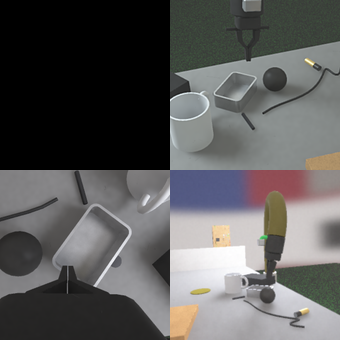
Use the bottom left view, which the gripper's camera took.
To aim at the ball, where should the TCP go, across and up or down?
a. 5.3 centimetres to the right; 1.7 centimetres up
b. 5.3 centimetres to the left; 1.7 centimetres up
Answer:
b. 5.3 centimetres to the left; 1.7 centimetres up
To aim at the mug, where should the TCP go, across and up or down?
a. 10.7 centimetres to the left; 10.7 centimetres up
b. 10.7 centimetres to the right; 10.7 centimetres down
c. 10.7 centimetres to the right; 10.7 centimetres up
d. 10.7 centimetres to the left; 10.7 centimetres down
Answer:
c. 10.7 centimetres to the right; 10.7 centimetres up
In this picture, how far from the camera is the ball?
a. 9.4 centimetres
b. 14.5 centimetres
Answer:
b. 14.5 centimetres
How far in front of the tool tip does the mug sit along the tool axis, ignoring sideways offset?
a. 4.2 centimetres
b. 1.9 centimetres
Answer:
a. 4.2 centimetres
